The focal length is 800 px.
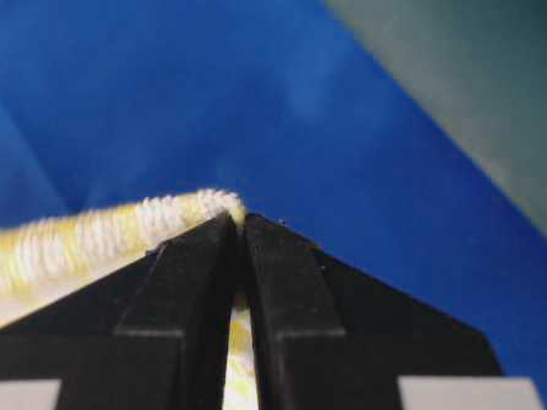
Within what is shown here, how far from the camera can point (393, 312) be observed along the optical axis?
9.6 centimetres

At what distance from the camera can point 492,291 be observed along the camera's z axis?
0.299m

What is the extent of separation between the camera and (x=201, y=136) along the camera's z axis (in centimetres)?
33.4

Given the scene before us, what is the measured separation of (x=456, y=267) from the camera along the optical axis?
0.995 ft

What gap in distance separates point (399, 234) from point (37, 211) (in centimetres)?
14.5

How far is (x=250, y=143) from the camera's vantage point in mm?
331

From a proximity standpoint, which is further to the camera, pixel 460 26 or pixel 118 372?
pixel 460 26

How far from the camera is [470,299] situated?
29.8 cm

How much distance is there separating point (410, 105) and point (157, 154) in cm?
10.7

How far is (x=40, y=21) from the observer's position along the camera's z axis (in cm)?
36.3

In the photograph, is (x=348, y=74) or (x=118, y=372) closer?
(x=118, y=372)

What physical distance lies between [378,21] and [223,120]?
0.077 meters

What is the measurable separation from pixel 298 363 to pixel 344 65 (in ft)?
0.898

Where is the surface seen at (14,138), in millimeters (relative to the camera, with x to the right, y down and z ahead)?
(-110, -28, 338)

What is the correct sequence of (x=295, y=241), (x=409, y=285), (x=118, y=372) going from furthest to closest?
(x=409, y=285) > (x=295, y=241) > (x=118, y=372)

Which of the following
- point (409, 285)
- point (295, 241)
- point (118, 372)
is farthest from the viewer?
point (409, 285)

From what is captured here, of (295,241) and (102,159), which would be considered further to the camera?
(102,159)

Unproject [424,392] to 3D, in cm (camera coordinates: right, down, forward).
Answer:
(1.4, 1.8, 7.7)

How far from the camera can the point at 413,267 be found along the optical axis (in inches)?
11.98

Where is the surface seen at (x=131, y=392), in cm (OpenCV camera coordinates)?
(-1.3, 1.8, 7.4)

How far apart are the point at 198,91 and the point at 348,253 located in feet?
0.317

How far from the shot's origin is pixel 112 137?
0.336 metres

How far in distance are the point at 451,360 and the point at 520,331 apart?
22.3 cm
